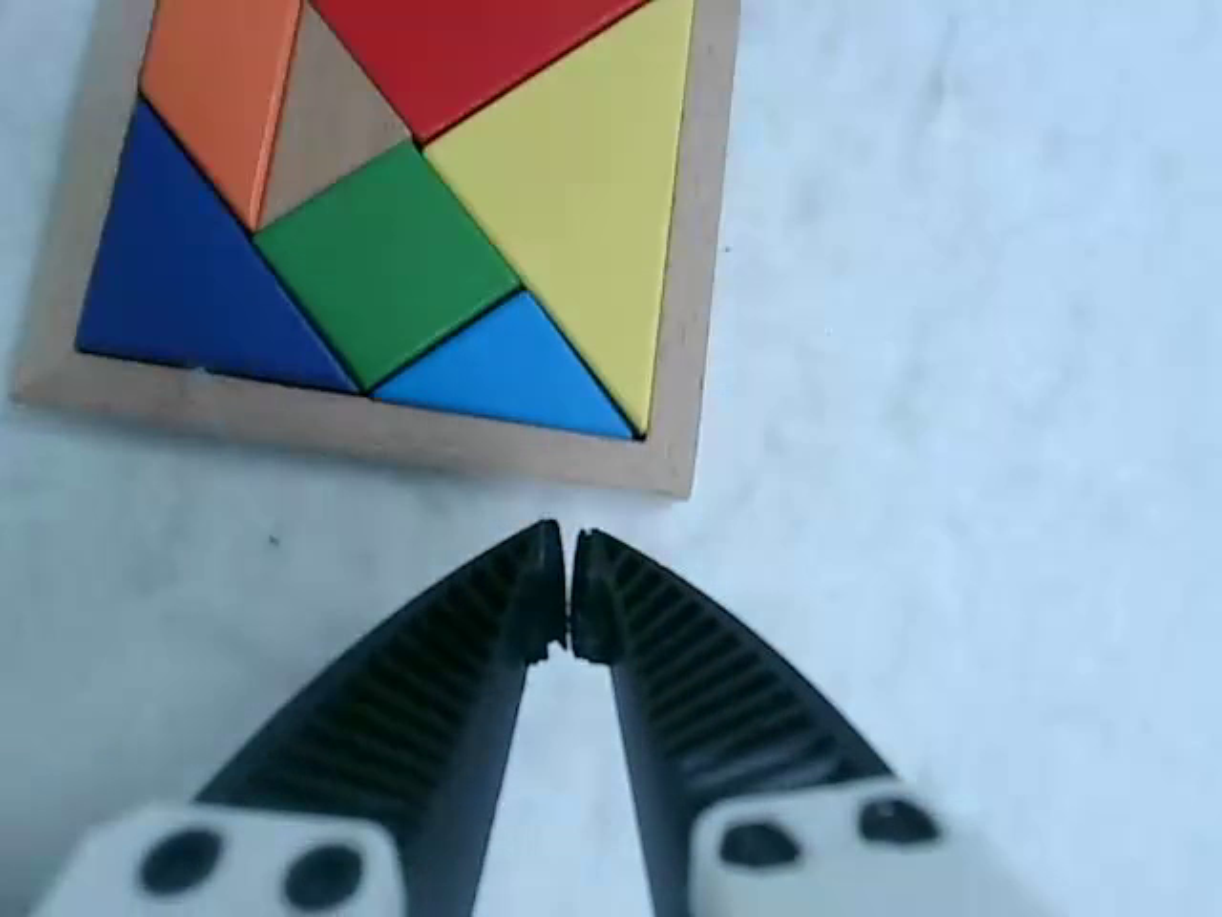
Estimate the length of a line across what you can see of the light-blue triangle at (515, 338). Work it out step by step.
Real size ≈ 2.5 cm
Opposite edges: (502, 418), (523, 292)
Size in pixels = sqrt((523 - 502)^2 + (418 - 292)^2) = 128 px
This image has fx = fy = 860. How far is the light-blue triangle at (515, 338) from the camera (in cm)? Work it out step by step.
Depth = focal length * real size / size in pixels = 860 * 2.5 / 128 = 16.8 cm
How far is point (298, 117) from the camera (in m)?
0.17
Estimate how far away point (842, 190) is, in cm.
18.3
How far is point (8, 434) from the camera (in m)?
0.16
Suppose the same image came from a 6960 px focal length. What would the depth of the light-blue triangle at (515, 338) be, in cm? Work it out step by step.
Depth = focal length * real size / size in pixels = 6960 * 2.5 / 128 = 135.9 cm
